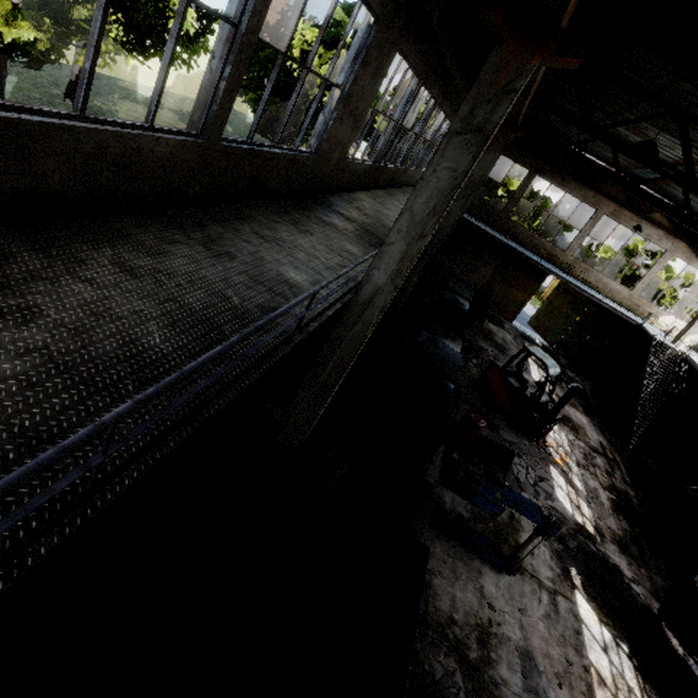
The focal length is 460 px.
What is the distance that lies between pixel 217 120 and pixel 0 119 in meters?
2.80

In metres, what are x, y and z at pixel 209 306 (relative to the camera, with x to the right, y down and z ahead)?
(-1.35, -0.42, 4.43)

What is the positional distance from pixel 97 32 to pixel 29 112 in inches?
33.9

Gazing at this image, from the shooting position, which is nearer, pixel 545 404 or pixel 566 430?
pixel 545 404

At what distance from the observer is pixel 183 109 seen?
3445cm

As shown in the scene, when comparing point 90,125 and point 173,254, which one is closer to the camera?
point 90,125

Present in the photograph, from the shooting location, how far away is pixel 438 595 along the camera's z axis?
844 cm

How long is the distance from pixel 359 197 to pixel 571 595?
11.3m

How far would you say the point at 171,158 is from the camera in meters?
5.33

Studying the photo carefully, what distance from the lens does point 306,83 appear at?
73.0ft

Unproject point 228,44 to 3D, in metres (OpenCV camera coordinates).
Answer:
(-1.39, -3.50, 5.18)

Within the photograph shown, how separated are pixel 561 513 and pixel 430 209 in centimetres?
1069

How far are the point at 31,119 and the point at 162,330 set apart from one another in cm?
192

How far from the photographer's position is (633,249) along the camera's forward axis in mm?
45430

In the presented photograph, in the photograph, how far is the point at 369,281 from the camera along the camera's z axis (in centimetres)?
612

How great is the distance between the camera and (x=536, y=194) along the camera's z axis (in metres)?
48.5

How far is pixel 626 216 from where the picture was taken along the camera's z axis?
958 inches

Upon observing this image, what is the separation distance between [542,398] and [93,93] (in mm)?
28479

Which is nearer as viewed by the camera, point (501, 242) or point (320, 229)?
point (320, 229)

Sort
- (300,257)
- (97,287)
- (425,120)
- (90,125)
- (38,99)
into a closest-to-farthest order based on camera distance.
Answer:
(97,287) → (90,125) → (300,257) → (425,120) → (38,99)

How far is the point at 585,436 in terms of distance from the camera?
61.2 ft

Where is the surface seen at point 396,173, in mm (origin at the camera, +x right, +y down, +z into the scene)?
(1817, -6911, 17908)

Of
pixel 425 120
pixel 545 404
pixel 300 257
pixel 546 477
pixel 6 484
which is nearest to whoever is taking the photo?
pixel 6 484
